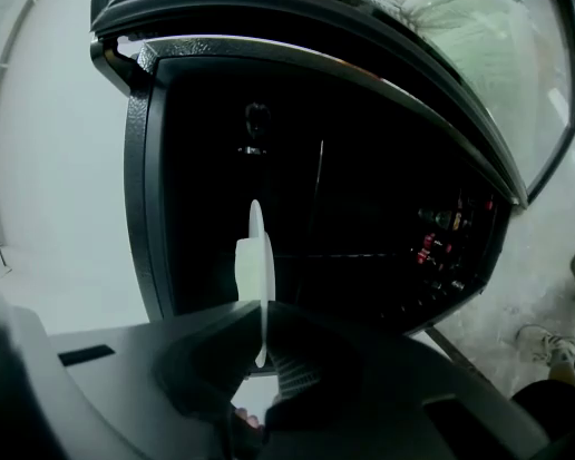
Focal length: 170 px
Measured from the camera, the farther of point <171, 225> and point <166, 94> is point <171, 225>.
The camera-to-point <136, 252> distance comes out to 4 inches.
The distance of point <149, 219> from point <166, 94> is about 4 inches.
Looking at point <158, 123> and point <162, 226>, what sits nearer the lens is point <158, 123>.
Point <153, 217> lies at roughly 4 inches from the camera.
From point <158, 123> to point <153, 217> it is 3 inches.
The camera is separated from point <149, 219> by 4 inches.
